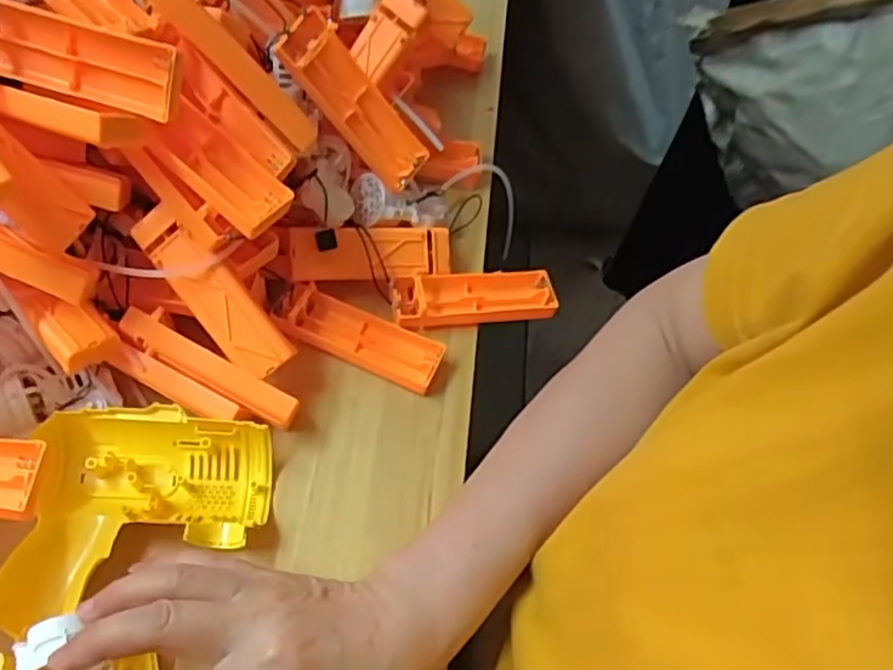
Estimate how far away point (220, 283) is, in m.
0.382
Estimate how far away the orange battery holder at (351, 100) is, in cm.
42.1
